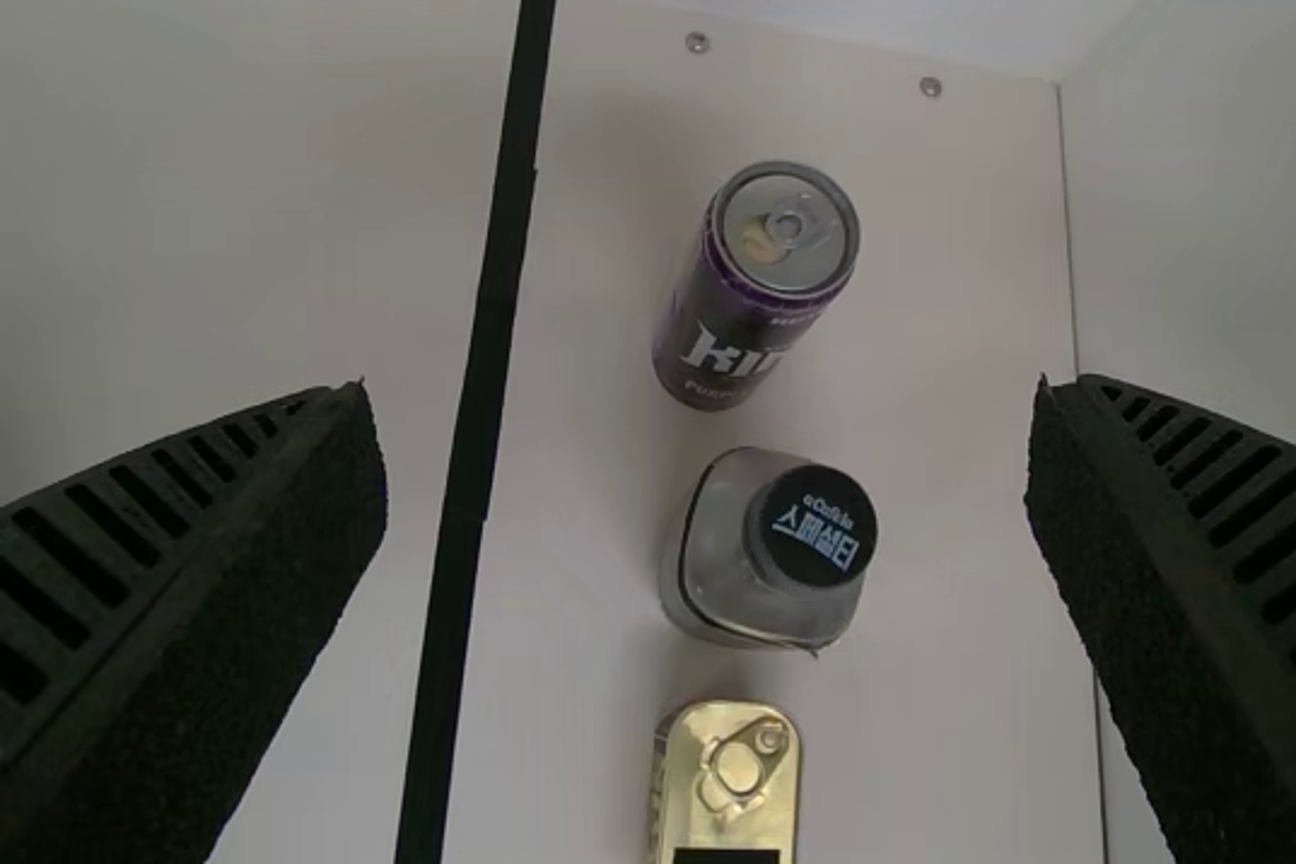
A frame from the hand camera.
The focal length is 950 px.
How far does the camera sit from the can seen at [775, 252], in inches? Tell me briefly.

In camera coordinates, the can seen at [775, 252] has a depth of 13.2 inches.

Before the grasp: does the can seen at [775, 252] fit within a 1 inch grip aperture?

no

